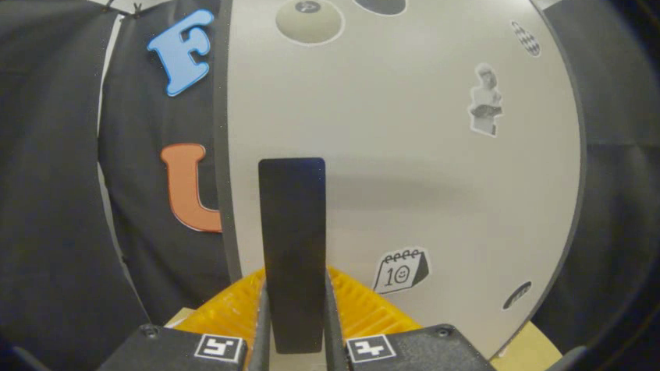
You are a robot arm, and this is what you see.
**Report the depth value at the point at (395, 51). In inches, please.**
6.1 inches

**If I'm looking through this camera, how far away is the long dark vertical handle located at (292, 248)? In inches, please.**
5.2 inches

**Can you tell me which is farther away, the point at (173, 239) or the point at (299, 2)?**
the point at (173, 239)

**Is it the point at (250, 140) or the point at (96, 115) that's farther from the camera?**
the point at (96, 115)

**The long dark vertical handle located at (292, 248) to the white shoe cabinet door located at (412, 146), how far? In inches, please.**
4.3 inches

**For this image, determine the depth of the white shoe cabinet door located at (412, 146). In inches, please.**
6.6 inches

